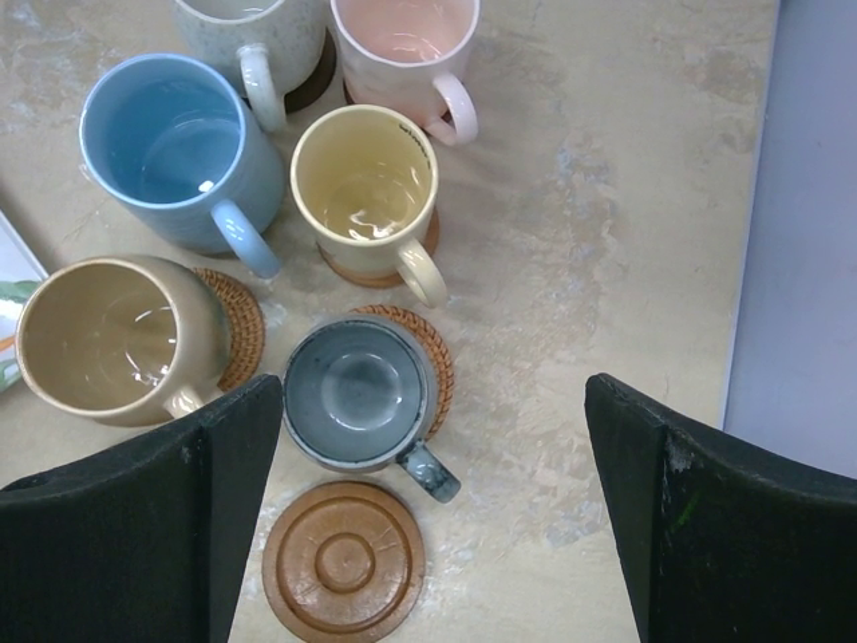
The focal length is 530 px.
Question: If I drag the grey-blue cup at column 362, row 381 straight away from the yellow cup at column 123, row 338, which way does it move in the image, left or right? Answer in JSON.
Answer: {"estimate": "right"}

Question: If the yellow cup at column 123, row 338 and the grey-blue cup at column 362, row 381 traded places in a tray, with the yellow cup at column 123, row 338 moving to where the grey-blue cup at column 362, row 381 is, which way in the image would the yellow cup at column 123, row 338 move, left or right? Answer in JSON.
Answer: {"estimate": "right"}

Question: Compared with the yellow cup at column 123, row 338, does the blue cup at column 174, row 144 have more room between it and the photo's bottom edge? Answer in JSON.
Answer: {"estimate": "yes"}

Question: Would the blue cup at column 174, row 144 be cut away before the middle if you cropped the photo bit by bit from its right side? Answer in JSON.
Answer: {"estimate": "no"}

